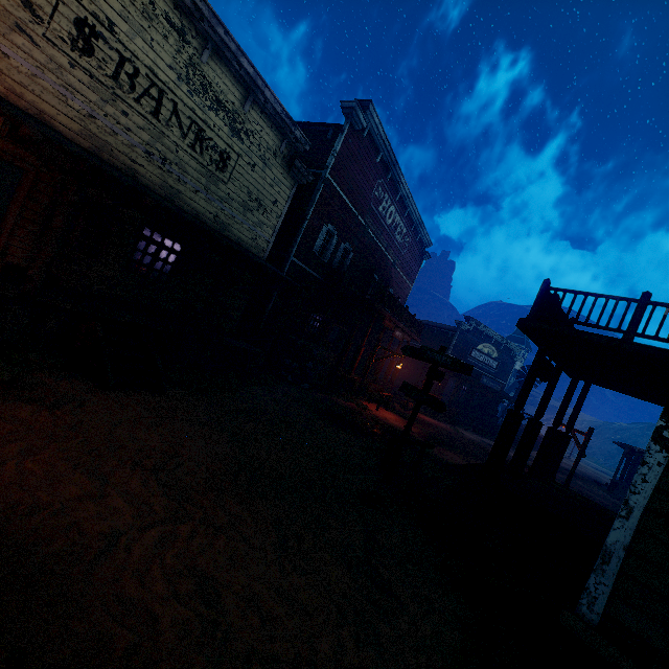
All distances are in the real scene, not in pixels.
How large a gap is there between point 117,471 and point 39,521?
112cm

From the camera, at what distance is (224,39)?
8.92 m

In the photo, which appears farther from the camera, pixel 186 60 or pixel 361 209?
pixel 361 209

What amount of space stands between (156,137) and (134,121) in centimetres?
58

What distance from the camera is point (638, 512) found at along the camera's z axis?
10.5 ft

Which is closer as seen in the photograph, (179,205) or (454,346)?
(179,205)

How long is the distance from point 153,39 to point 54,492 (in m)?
9.84

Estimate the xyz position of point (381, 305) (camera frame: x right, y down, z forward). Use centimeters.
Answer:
(227, -141, 1636)

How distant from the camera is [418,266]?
28266 mm

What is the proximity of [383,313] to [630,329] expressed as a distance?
10.8 meters

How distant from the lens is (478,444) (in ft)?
66.1

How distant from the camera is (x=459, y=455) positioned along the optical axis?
1448cm

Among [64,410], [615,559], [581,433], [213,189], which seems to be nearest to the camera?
[615,559]

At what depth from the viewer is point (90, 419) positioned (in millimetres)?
5016

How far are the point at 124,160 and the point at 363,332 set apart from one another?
1761 cm

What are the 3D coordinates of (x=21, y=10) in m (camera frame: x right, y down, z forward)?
(-5.78, -5.97, 6.18)

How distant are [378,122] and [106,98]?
1217 centimetres

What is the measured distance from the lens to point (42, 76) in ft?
21.9

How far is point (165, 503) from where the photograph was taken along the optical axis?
3.91m

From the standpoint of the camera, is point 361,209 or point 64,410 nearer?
point 64,410

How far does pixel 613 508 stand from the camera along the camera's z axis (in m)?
18.1

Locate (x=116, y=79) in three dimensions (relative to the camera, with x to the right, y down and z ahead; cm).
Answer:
(-498, -581, 764)

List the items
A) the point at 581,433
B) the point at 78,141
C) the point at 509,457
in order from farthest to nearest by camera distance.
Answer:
the point at 509,457, the point at 581,433, the point at 78,141
